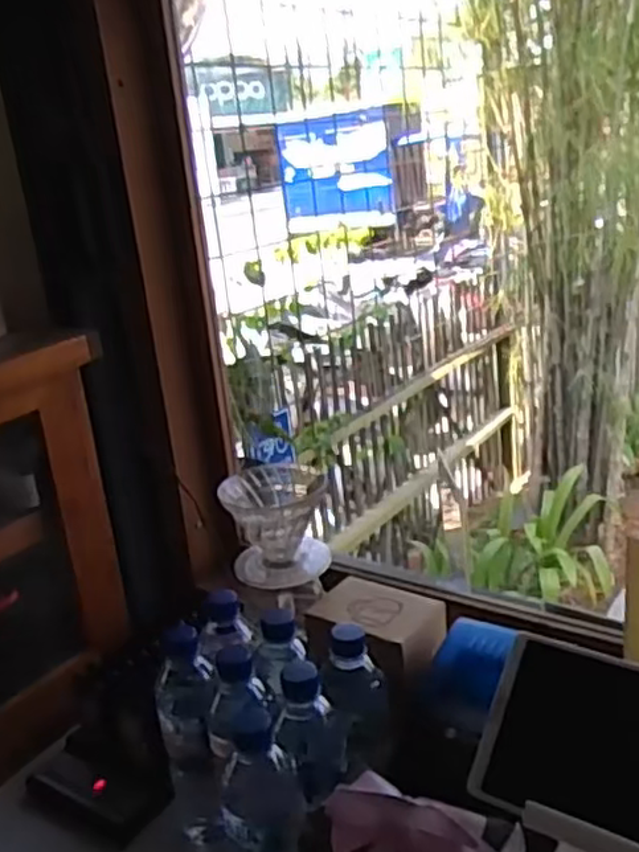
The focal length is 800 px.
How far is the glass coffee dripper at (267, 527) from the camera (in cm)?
84.6
